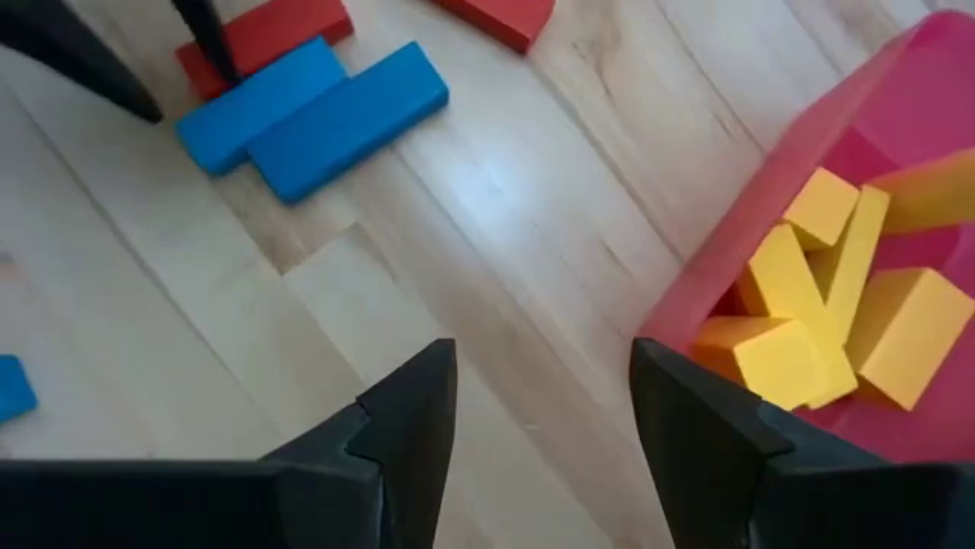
(1) The blue block near (x=363, y=113) vs. the red block near (x=282, y=23): which is closer to the gripper fingertips?
Solution: blue block
(2) To sit in the horizontal centre of the image, should the yellow block near (x=916, y=311) move right or left?
Solution: left
(3) Is 17 cm of forward travel enough to carry the fingertips beyond the point where they line up with the yellow block near (x=916, y=311)? True or false?
Solution: True
(4) Which way, up or down in the image, would the blue block near (x=363, y=113) have to slide to end up at the yellow block near (x=916, y=311)?
Solution: down
